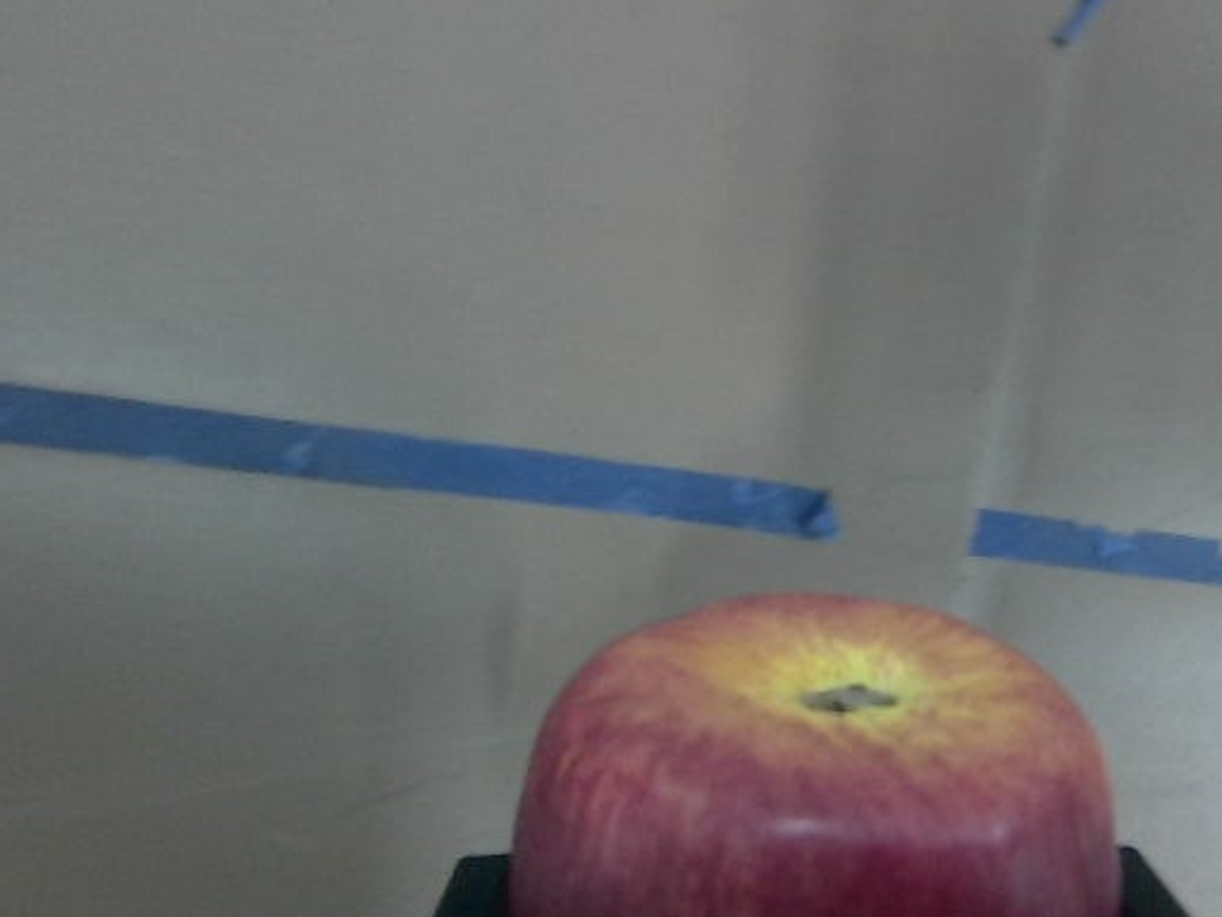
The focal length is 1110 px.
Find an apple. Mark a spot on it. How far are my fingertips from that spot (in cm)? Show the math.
Where the fingertips would meet: at (791, 891), depth ≈ 16.0 cm
Apple: at (812, 829), depth ≈ 13.0 cm
Ahead = object depth − fingertip depth = 13.0 − 16.0 = -3.0 cm
Right of the fingertips ≈ 0.0 cm
Down from the fingertips ≈ -1.8 cm
Total distance = √(ahead² + right² + down²) = √((-3.0)² + 0.0² + (-1.8)²) = 3.5 cm
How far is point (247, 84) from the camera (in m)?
0.19
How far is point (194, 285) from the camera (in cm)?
19.3
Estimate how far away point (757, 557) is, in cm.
22.1
